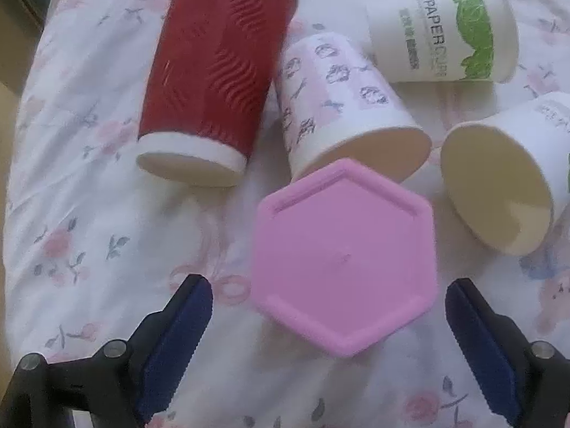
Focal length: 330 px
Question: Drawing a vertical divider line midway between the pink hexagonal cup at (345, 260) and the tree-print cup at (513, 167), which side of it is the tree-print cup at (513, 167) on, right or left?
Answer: Right.

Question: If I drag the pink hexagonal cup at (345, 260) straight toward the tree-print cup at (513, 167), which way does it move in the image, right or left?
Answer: Right.

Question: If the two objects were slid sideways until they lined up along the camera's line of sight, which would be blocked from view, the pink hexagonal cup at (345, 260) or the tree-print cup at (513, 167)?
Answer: The tree-print cup.

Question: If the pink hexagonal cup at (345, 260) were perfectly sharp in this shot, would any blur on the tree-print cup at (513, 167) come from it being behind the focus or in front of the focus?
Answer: Behind the focus.

